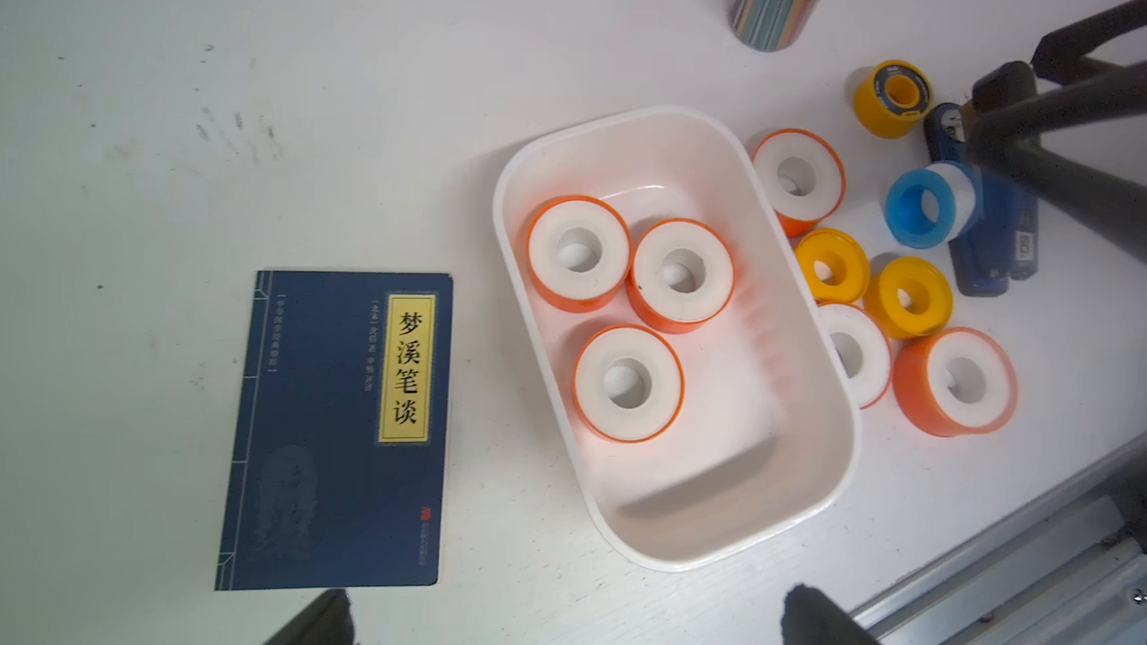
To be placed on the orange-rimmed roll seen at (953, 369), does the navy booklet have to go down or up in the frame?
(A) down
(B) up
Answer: (B) up
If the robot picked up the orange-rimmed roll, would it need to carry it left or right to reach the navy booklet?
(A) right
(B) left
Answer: (B) left
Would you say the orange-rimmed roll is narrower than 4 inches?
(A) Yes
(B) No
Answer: (A) Yes
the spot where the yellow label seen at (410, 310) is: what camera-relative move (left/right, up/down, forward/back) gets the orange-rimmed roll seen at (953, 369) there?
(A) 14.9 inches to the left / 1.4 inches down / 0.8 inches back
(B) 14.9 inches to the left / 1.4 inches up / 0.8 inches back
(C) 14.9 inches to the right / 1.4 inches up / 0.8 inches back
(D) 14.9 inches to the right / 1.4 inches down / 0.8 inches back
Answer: (B) 14.9 inches to the left / 1.4 inches up / 0.8 inches back
